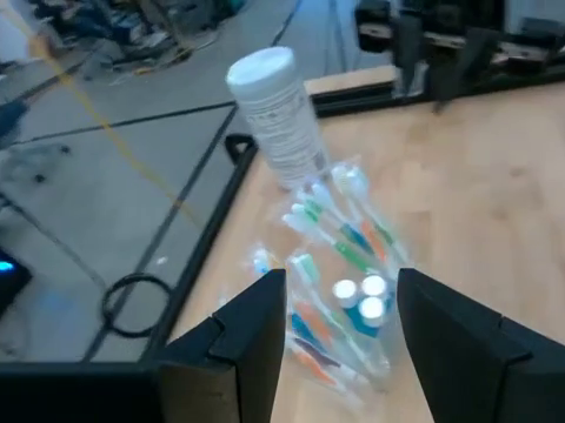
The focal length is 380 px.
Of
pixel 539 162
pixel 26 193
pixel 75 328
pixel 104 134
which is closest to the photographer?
pixel 539 162

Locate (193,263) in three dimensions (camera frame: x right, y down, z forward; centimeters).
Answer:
(-13.8, 8.2, 60.5)

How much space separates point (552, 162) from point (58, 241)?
8.832 ft

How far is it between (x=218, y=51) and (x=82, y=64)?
2063 millimetres

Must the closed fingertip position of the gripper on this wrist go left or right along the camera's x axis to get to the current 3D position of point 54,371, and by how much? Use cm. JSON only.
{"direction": "left", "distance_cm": 3.8}

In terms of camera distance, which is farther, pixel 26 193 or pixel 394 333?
pixel 26 193

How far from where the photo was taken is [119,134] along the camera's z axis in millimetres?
3366

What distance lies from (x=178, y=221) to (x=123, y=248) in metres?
0.34

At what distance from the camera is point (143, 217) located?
7.698ft

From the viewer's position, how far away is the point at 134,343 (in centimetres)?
165.5

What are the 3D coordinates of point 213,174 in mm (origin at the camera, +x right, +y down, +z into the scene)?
(-428, -232, 2432)

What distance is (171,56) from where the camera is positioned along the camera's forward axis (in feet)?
13.78

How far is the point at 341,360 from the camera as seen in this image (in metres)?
0.36

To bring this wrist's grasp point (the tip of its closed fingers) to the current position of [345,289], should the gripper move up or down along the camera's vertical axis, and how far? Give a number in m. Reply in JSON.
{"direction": "down", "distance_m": 0.058}

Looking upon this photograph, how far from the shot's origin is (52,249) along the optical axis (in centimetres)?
243.9

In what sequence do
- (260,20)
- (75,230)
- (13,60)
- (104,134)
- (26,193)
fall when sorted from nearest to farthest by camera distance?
(75,230) < (26,193) < (104,134) < (260,20) < (13,60)

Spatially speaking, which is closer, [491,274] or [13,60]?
[491,274]

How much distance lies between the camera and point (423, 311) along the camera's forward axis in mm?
86

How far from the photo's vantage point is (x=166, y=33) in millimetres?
4385

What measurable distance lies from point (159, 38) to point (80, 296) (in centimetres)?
343.7

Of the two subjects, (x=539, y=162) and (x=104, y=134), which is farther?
(x=104, y=134)

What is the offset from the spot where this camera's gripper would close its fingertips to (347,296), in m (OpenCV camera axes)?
(0.048, 0.064, 0.262)

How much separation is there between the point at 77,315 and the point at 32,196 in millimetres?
1620

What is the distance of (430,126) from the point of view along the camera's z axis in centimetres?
65.9

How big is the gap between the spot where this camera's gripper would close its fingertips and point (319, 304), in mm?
227

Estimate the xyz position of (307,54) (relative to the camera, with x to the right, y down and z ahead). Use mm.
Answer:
(209, -1267, 3074)

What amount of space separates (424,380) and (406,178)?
21.30 inches
